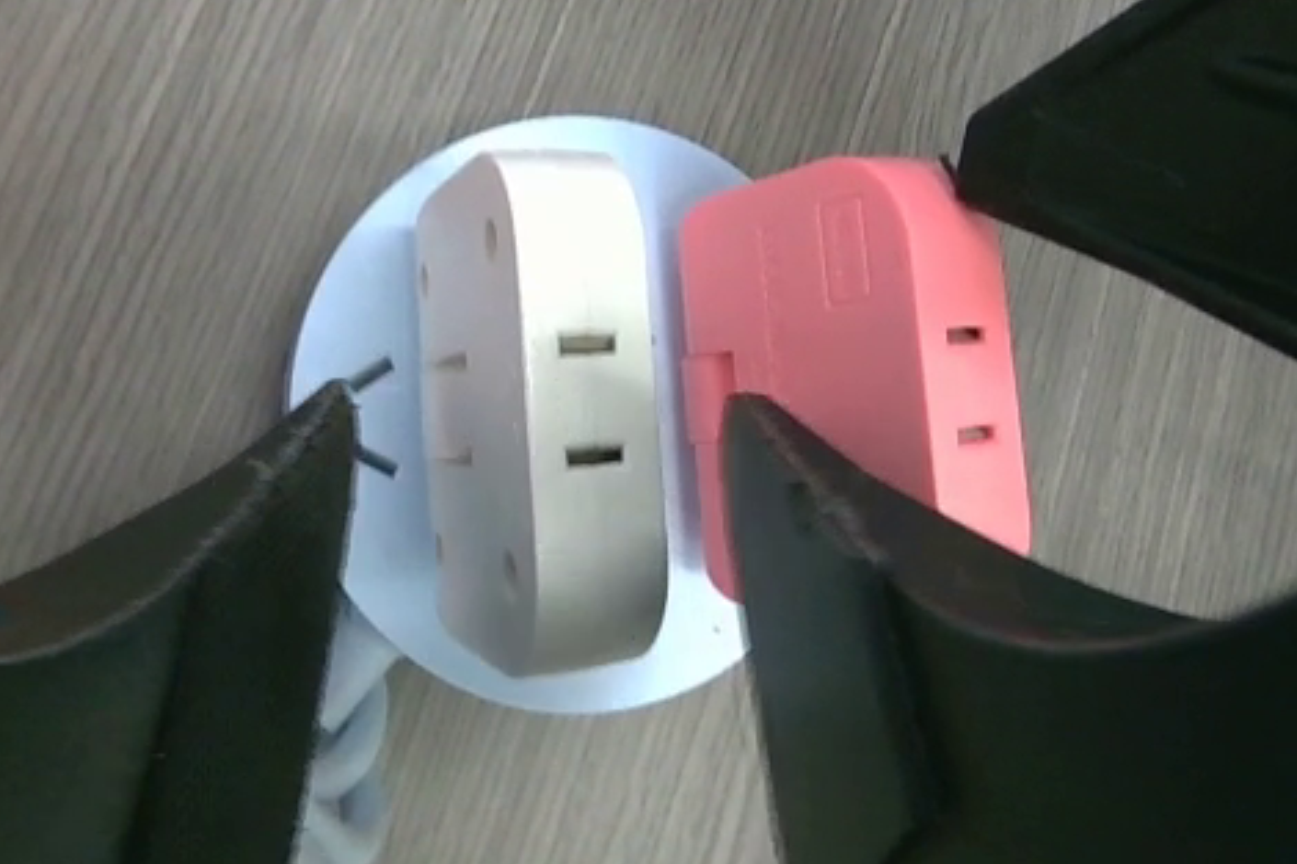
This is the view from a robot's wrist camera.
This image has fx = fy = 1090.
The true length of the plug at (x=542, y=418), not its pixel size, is 6.2 cm.
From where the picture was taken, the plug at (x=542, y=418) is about 12.6 cm away.
